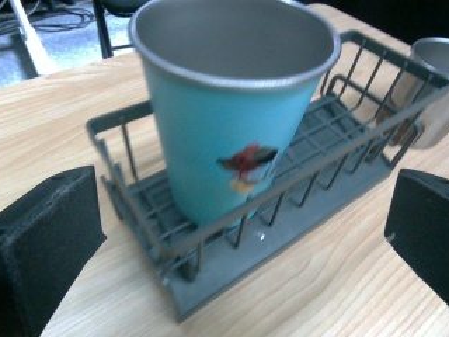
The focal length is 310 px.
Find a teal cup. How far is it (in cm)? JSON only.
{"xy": [237, 55], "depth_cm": 17.0}
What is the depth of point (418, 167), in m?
0.30
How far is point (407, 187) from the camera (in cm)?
7.9
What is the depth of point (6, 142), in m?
0.29
